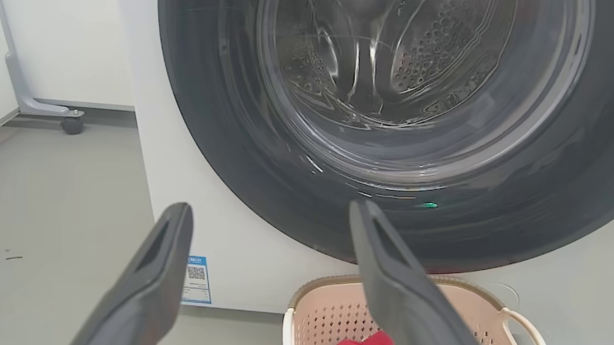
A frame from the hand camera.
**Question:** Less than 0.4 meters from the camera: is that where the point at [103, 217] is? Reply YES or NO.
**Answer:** NO

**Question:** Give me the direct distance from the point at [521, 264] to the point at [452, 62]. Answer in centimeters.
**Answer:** 27.5 centimeters

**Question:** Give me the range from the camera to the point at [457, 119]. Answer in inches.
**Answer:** 17.9 inches

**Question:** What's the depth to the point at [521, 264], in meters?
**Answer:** 0.536 meters

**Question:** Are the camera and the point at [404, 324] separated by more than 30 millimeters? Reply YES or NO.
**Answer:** YES

